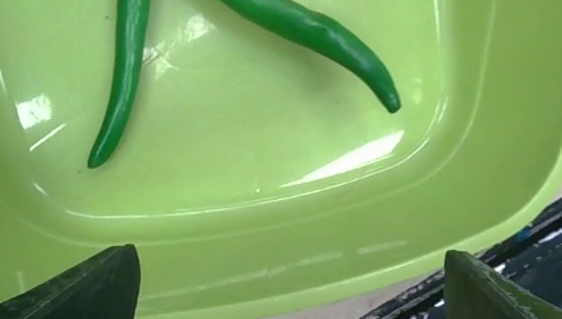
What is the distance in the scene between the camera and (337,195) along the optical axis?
1.003 ft

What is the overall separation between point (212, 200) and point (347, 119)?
0.082 metres

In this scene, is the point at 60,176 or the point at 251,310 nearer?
the point at 251,310

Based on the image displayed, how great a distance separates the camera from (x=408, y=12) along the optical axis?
31.1 centimetres

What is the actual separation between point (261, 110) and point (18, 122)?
11.3 cm

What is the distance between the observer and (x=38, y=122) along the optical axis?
0.273 m

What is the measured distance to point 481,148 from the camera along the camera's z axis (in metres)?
0.295

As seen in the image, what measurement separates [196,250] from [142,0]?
117 millimetres

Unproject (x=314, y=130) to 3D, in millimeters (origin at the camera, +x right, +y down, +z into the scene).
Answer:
(18, -15, 306)

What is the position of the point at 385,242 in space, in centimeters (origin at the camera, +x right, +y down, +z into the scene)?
(4.7, 3.7, 25.9)

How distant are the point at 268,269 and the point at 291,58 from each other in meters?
0.110

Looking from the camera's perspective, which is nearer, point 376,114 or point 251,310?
point 251,310

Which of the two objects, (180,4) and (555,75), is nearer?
(555,75)

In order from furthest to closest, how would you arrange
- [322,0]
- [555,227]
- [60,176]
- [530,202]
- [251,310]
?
[555,227] > [322,0] > [60,176] > [530,202] > [251,310]

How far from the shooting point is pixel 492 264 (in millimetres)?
341

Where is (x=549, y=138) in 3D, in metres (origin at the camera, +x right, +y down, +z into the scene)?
(0.123, -0.010, 0.259)

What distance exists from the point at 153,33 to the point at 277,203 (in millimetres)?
103

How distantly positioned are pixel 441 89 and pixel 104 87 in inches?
6.93

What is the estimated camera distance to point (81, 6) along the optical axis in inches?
10.77

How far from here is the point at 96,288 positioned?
0.402ft

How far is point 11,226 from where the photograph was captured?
251mm

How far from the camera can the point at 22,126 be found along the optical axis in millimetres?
271

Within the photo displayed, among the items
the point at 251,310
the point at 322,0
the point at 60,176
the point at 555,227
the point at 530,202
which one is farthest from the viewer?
the point at 555,227
